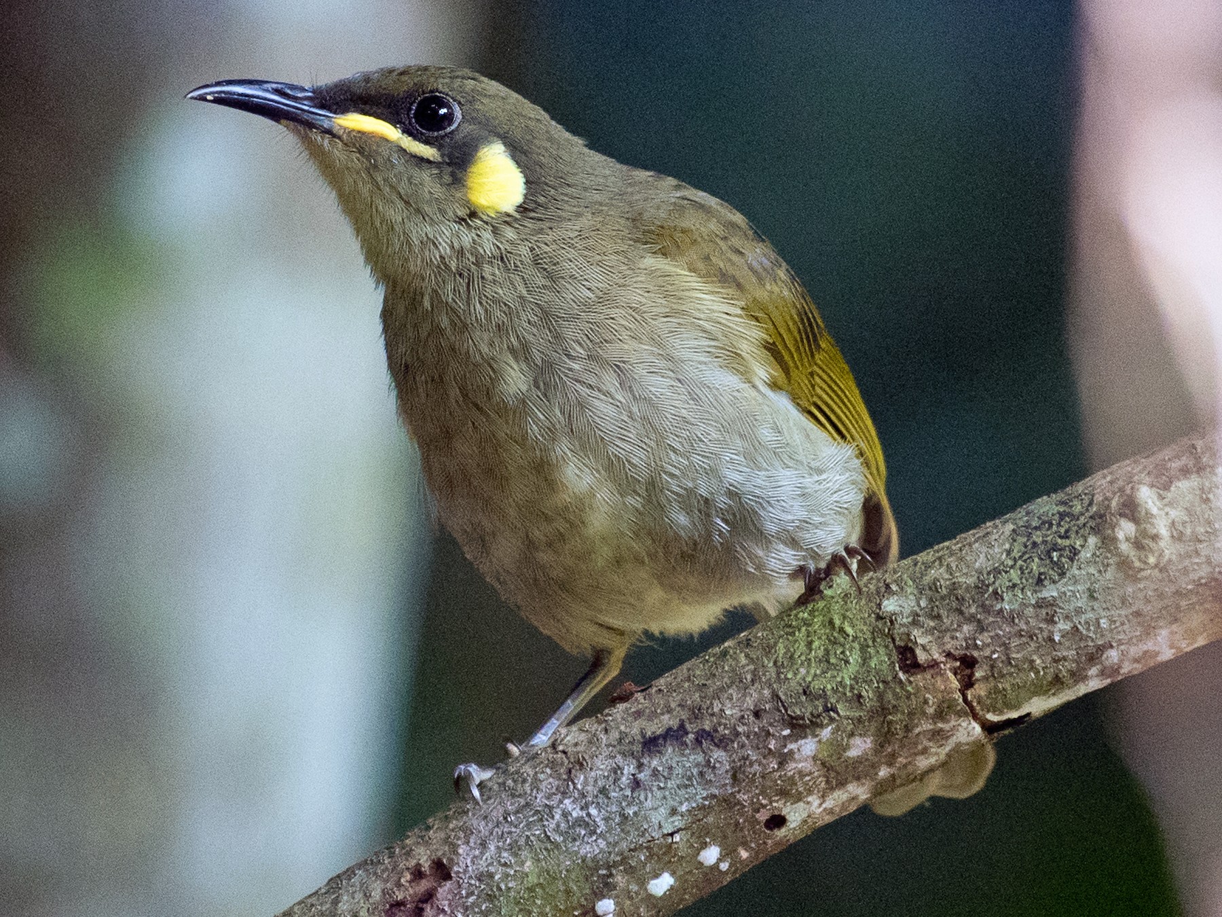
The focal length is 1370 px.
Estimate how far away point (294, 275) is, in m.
0.229
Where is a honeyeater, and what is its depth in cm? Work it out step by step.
Pixel: (592, 366)
Endpoints: (341, 85), (952, 788)
Span in the image = √((952 - 341)² + (788 - 85)²) = 931 px
Real span ≈ 12.3 cm
Distance = focal length · real span / span in the image = 1370 · 12.3 / 931 = 18.1 cm
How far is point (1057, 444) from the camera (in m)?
0.185
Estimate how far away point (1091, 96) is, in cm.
17.7
